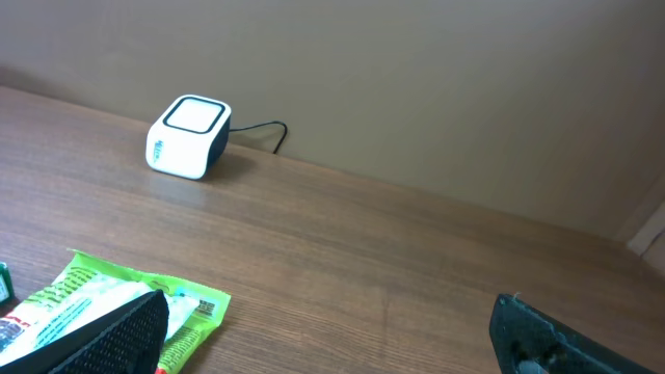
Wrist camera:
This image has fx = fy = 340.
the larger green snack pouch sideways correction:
left by 18 cm
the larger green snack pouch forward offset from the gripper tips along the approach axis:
11 cm
